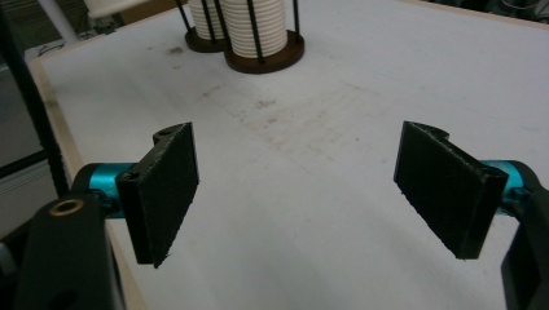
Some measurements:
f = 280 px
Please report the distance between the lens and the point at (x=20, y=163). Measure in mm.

Maybe 1210 mm.

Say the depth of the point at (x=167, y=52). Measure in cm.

Maybe 41.8 cm.

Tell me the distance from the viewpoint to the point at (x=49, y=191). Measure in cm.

About 114.7 cm.

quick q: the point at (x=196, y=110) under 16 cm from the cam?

nope

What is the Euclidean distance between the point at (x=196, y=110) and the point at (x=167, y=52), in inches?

Straight line: 6.8 in.

